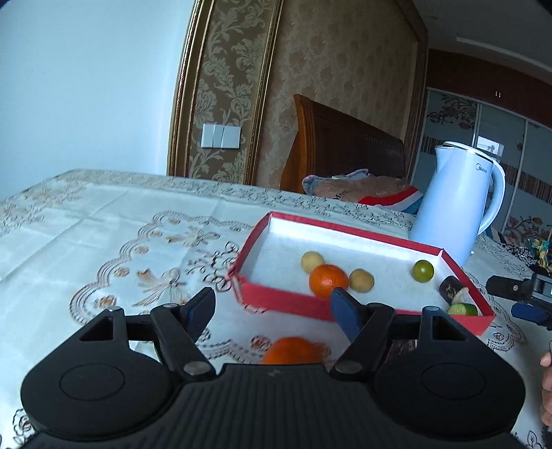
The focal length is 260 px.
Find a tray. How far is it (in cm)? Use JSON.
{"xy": [267, 276], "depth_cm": 30.4}
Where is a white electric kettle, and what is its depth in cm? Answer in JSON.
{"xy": [449, 222], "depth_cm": 41.8}
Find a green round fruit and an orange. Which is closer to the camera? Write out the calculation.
Green round fruit: pixel (422, 270), depth ≈ 32.8 cm
Orange: pixel (324, 278), depth ≈ 27.0 cm
Compare the depths: 27.0 < 32.8
Closer to the camera: orange
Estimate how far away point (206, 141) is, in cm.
92.3
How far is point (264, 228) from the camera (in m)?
0.384
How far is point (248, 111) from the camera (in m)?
1.008
